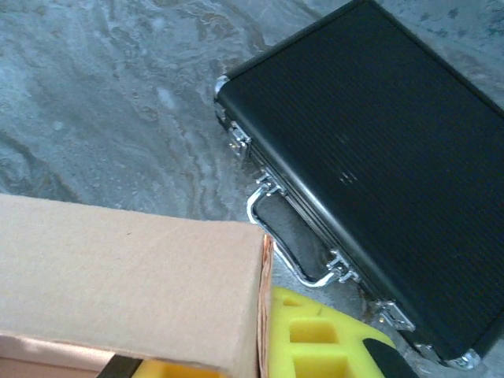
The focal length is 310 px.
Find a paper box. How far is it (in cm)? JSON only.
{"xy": [100, 283], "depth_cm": 6.3}
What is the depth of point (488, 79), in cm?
37.9
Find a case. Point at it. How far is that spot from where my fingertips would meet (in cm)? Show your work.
Where the fingertips would meet: pixel (256, 305), depth ≈ 9.3 cm
Case: pixel (359, 125), depth ≈ 26.4 cm
Forward = object depth - fingertip depth = 26.4 - 9.3 = 17.1 cm
Right of the fingertips ≈ 9.1 cm
Down from the fingertips ≈ -9.0 cm
Total distance = sqrt(forward^2 + right^2 + down^2) = sqrt(17.1^2 + 9.1^2 + (-9.0)^2) = 21.4 cm
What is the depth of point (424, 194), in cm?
24.5
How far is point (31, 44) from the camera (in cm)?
35.1
